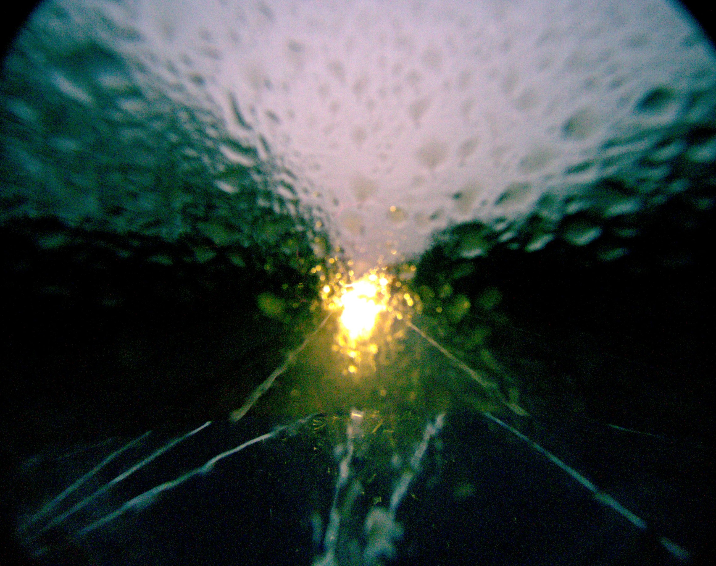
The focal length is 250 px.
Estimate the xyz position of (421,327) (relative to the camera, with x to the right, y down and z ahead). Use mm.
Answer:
(2251, 1510, 9037)

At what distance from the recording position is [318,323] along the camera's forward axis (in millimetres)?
11481

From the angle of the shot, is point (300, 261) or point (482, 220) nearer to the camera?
point (482, 220)

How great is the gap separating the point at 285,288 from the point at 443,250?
22.1 meters

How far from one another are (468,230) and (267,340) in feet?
102

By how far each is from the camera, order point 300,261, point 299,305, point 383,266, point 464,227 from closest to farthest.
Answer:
point 299,305 < point 464,227 < point 300,261 < point 383,266

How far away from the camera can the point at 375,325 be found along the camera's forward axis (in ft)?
31.2

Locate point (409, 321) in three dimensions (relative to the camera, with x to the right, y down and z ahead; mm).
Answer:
(2130, 1497, 10731)

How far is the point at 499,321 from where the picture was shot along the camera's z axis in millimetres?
10798

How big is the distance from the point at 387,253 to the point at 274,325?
6124 cm

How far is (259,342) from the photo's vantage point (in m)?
8.15

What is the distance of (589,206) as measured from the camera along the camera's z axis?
1290 centimetres

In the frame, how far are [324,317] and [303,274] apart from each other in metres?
30.3

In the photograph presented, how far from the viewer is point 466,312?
1406 cm

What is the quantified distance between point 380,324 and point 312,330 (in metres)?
2.66

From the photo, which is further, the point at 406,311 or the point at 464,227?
the point at 464,227

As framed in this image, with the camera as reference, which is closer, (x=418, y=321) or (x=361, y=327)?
(x=361, y=327)

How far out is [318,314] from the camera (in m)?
14.6

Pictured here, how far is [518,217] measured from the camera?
86.9ft

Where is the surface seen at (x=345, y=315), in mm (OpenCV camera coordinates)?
(-761, 1574, 13324)

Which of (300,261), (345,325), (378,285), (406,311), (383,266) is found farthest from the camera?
(383,266)

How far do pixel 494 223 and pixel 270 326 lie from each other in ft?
91.7

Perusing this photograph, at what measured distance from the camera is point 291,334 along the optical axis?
9.07m
